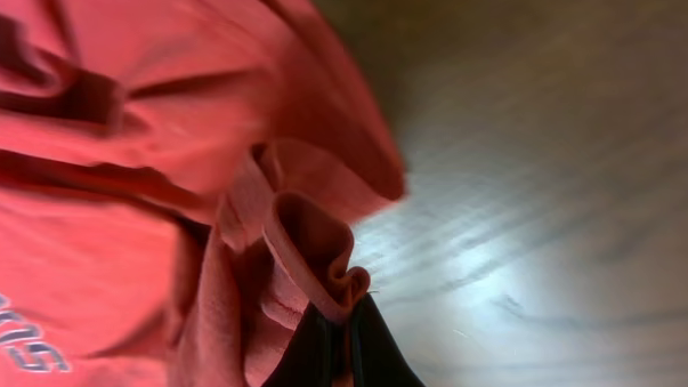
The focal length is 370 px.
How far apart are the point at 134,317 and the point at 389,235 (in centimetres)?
16.8

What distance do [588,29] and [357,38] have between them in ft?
0.268

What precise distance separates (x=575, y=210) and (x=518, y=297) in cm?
5.2

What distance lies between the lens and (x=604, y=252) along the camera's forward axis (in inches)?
6.47

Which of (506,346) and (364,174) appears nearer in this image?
(364,174)

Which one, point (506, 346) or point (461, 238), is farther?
point (506, 346)

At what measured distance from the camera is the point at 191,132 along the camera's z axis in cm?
16.5

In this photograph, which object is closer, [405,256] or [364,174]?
[364,174]

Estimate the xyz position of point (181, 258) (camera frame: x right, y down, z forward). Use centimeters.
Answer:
(-8.6, 3.4, 19.5)

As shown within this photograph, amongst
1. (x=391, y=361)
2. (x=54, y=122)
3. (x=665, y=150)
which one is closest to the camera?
(x=391, y=361)

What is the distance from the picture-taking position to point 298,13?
0.139 m

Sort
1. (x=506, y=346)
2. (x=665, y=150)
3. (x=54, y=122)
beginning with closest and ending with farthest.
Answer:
(x=665, y=150)
(x=54, y=122)
(x=506, y=346)

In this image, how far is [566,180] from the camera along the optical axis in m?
0.153

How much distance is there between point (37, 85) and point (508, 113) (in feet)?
0.682

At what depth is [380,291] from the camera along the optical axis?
19.6cm

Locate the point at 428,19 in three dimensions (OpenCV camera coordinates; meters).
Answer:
(0.031, -0.064, 0.136)

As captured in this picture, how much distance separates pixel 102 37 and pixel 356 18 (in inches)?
4.27

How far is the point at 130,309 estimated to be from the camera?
0.734ft

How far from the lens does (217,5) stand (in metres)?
0.139

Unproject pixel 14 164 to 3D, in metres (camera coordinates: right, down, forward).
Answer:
(-0.173, -0.015, 0.191)

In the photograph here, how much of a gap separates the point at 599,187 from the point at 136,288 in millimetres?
242

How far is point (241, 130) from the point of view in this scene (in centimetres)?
16.2

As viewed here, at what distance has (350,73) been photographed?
0.147m
